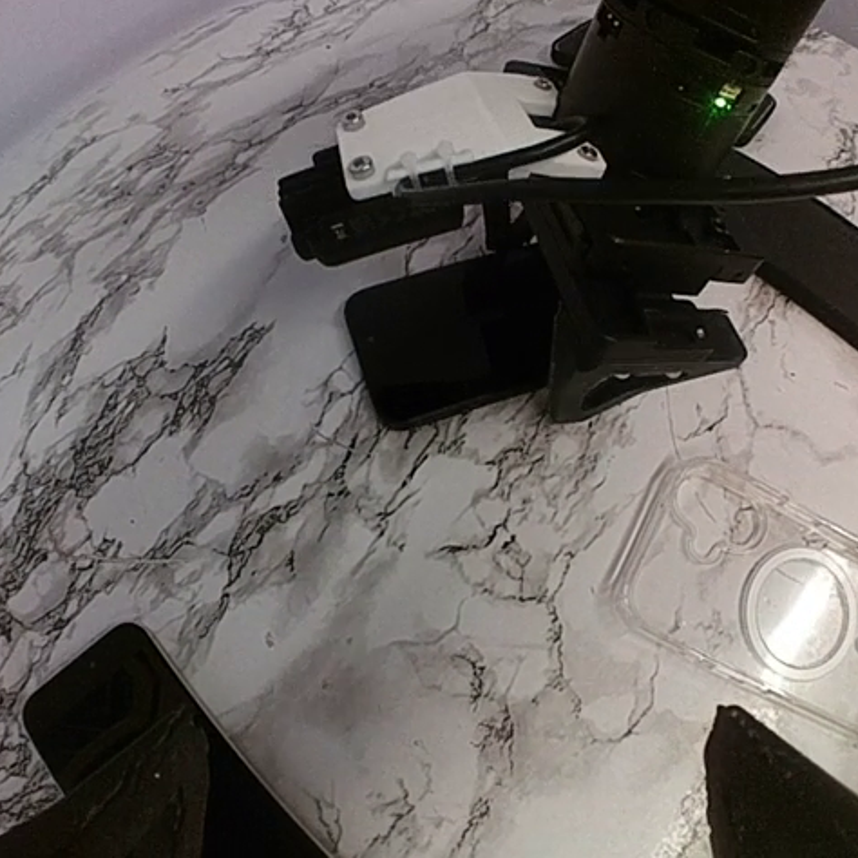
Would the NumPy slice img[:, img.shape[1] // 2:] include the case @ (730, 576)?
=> Yes
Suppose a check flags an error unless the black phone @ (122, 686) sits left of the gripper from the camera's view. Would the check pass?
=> Yes
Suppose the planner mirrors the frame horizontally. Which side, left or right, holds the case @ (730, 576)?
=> Left
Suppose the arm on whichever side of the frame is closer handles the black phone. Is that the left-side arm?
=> Yes
